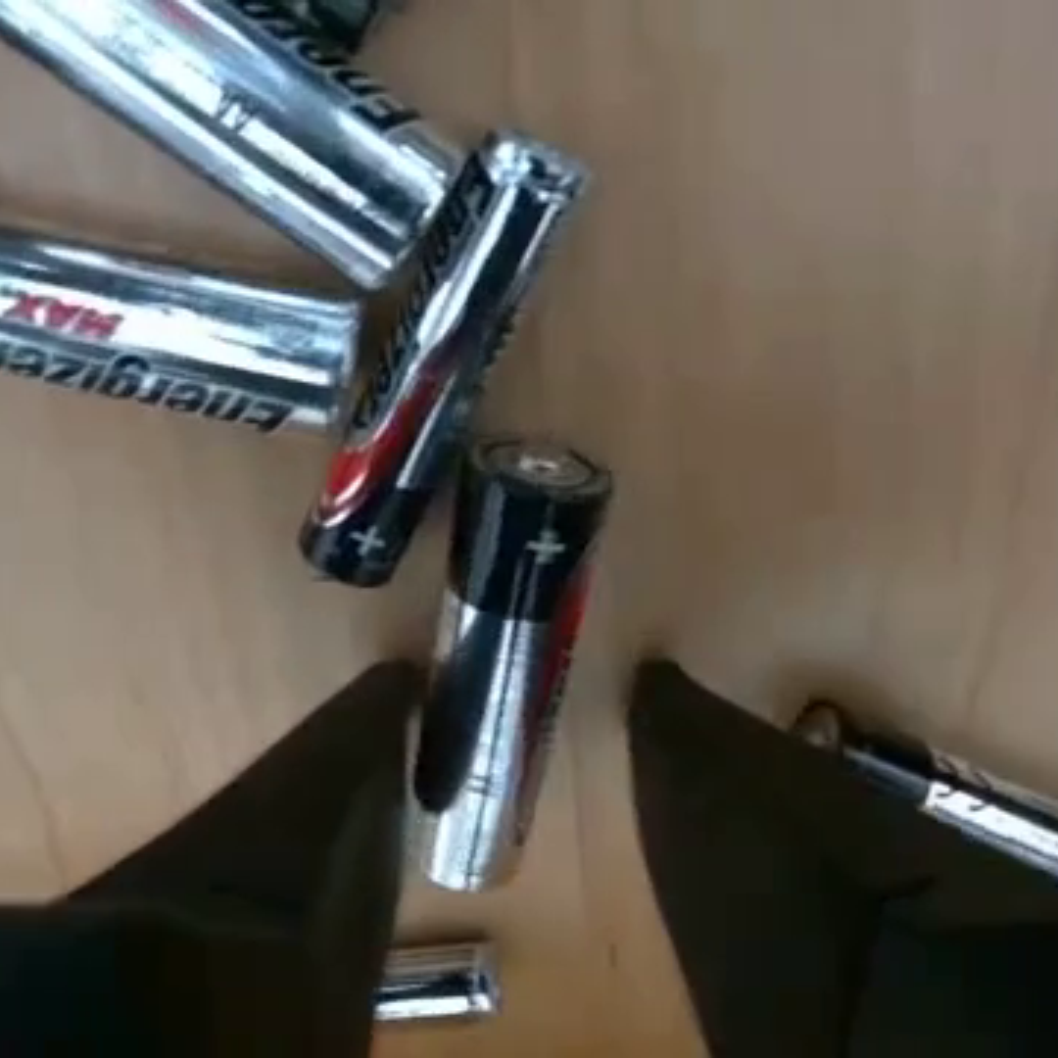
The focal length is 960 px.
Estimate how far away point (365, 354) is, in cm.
8.5
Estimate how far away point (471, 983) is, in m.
0.120
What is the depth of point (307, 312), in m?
0.079
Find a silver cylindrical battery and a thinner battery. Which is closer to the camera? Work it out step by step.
Silver cylindrical battery: at (1009, 818), depth ~ 10.2 cm
Thinner battery: at (533, 489), depth ~ 8.1 cm
Compare the depths: 8.1 < 10.2
Closer to the camera: thinner battery
